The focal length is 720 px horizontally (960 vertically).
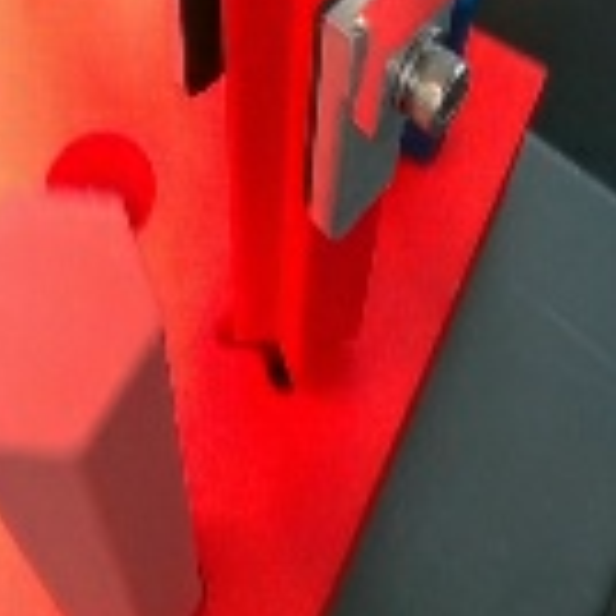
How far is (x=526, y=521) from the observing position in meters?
0.25

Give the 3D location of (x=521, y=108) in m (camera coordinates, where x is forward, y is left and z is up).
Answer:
(0.252, -0.073, 0.052)

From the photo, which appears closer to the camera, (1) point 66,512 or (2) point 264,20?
(1) point 66,512

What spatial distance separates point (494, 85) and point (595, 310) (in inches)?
3.06

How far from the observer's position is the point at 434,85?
0.367ft

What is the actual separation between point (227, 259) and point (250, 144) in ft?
0.23

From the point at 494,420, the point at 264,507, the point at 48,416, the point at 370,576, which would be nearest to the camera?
the point at 48,416

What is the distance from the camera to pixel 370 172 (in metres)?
0.14

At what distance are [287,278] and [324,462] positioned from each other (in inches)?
1.70

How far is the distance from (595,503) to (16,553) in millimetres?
185

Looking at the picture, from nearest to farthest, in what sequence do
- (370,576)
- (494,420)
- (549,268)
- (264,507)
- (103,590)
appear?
(103,590) → (264,507) → (370,576) → (494,420) → (549,268)

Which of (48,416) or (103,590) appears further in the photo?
(103,590)

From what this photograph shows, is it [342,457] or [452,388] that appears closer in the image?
[342,457]

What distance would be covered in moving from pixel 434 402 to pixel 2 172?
6.29 inches

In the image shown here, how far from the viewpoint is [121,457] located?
0.10 metres

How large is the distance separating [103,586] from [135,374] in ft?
0.14

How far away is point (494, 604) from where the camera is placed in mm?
235

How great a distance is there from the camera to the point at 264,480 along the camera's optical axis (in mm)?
192

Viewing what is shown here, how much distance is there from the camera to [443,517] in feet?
0.81

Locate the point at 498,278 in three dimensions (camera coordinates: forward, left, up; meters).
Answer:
(0.284, -0.073, 0.009)

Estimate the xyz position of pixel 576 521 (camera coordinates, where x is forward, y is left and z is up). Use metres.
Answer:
(0.248, -0.088, -0.053)

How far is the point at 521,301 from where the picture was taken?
28.1cm

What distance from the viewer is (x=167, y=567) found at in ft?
0.46
